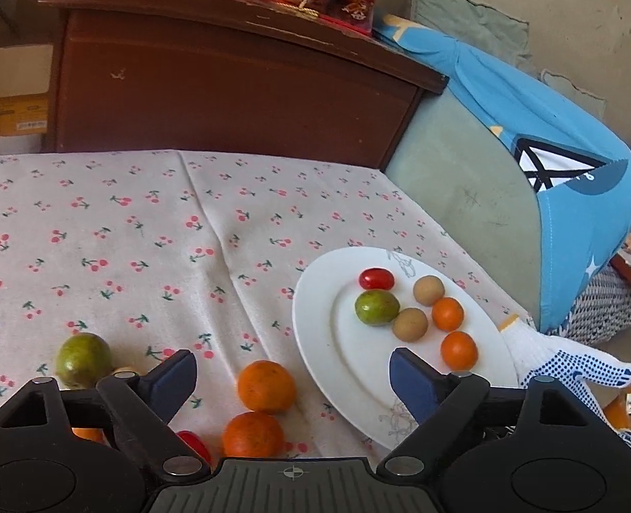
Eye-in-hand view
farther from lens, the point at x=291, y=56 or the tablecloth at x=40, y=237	The point at x=291, y=56.
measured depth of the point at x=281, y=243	316 millimeters.
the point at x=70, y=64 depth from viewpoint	272 millimeters.
